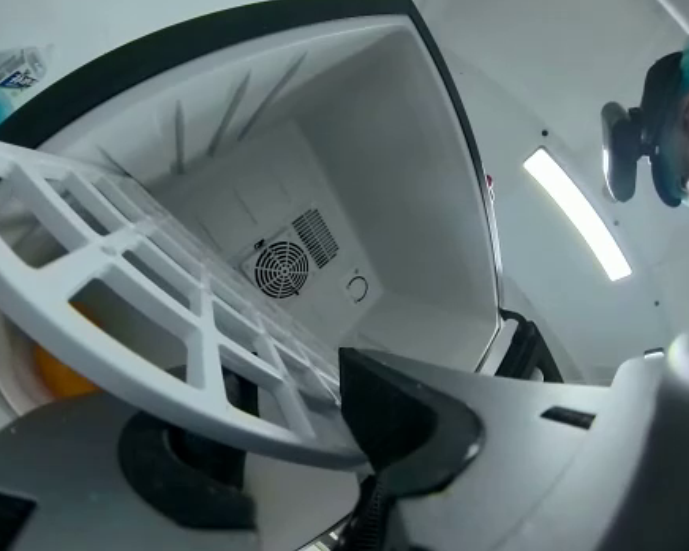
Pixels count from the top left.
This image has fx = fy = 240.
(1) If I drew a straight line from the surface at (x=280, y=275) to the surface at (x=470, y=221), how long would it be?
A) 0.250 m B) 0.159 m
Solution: A
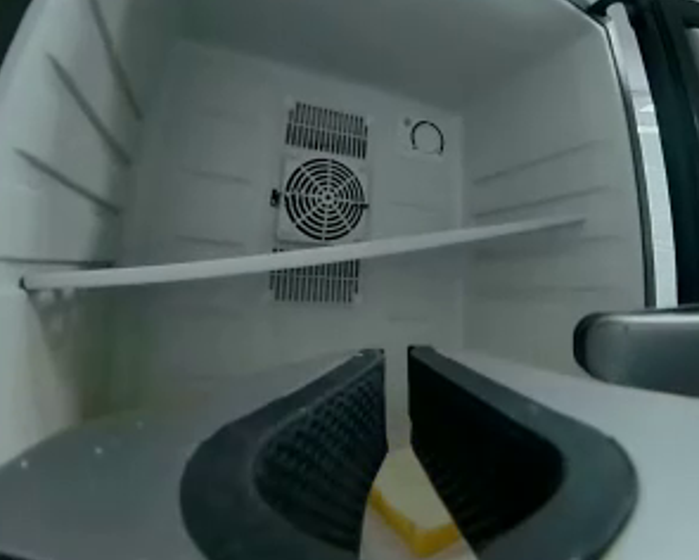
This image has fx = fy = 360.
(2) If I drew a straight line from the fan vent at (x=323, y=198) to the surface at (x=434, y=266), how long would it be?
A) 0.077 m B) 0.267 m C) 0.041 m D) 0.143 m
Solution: D
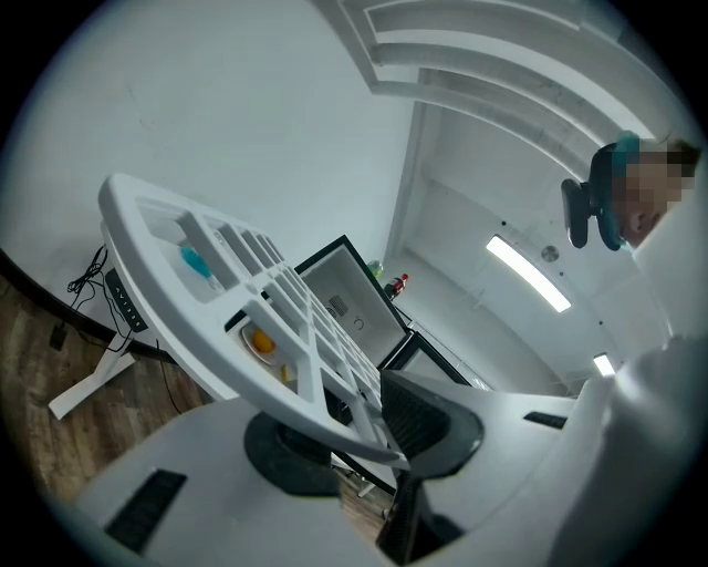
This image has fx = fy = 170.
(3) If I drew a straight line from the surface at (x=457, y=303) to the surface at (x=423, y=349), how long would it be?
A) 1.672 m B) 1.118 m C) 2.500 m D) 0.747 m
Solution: C
